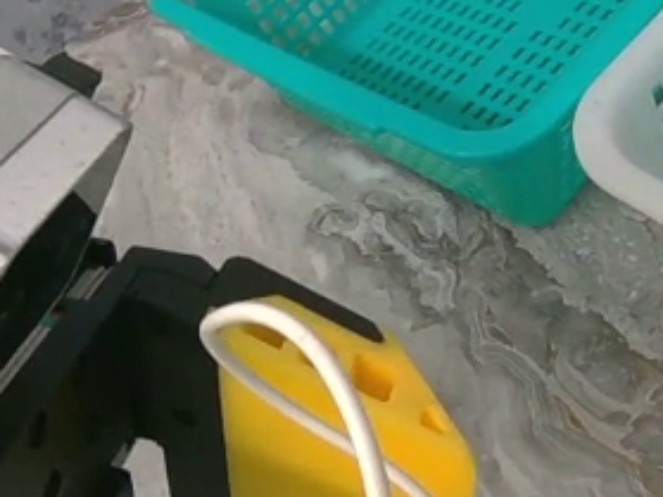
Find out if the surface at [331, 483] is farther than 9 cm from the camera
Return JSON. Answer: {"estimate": true}
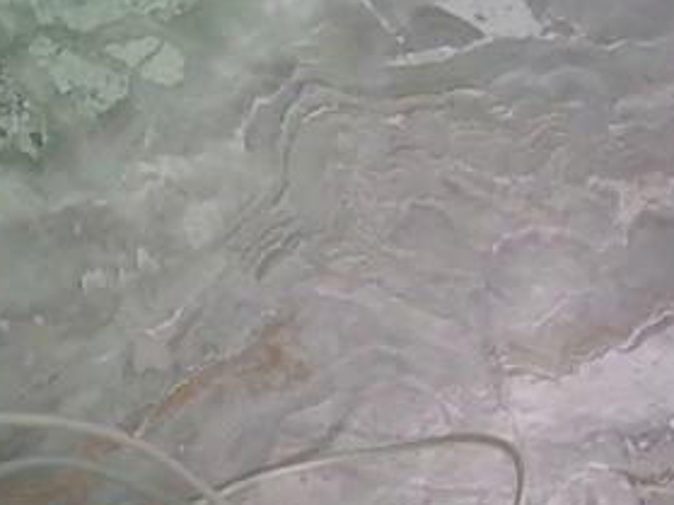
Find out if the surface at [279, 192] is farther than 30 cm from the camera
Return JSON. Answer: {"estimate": false}
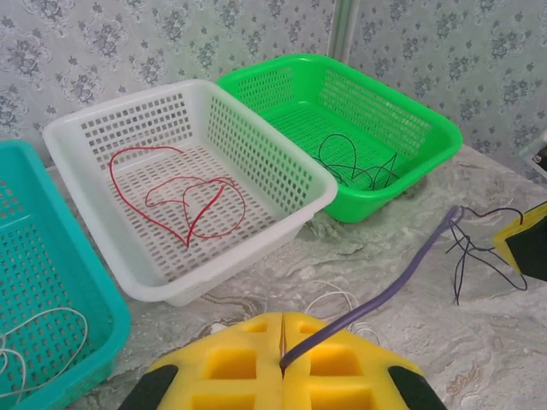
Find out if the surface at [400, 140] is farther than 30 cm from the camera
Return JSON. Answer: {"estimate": true}
